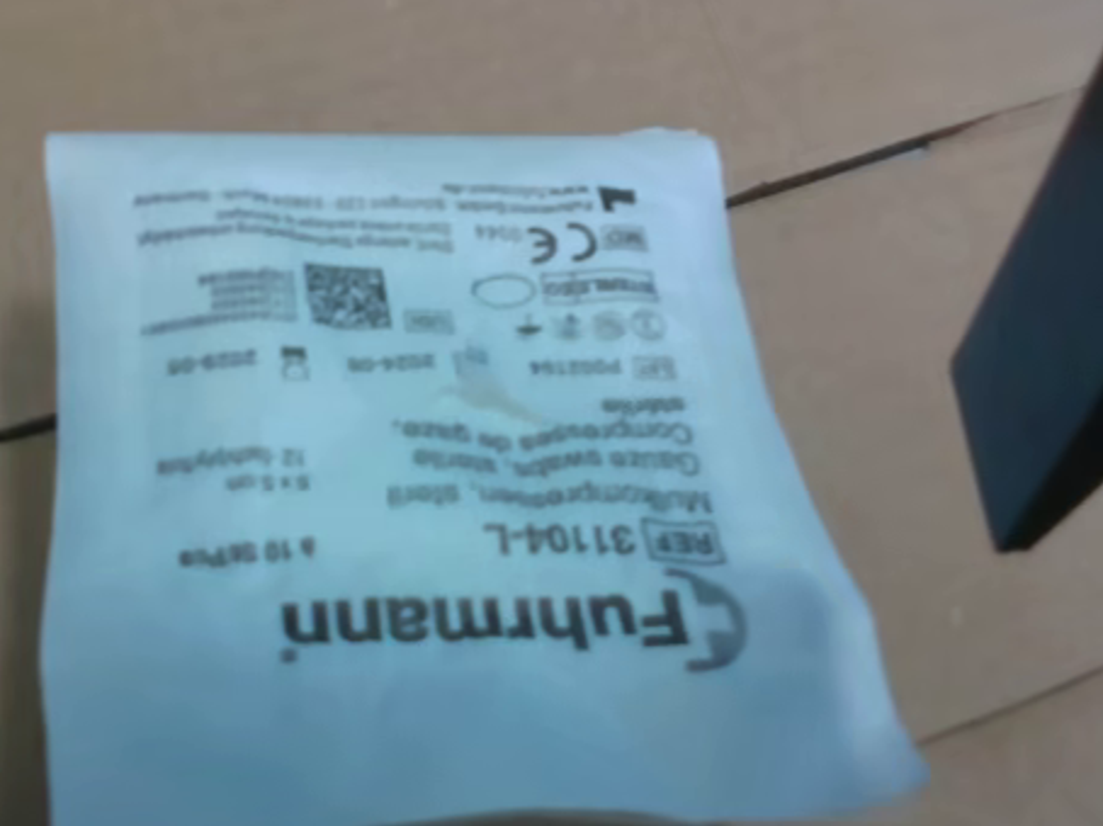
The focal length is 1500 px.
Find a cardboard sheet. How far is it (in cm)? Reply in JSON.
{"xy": [815, 57], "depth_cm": 21.2}
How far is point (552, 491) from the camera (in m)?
0.14
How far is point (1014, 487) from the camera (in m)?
0.11
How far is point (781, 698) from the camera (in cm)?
12.9
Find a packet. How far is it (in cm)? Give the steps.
Position in the image: (438, 530)
Edge pixels: (57, 504), (794, 461)
Size in the image = √((794 - 57)² + (504 - 461)²) = 738 px
Actual size ≈ 7.1 cm
Distance from the camera = focal length · actual size / size in the image = 1500 · 7.1 / 738 = 14.4 cm
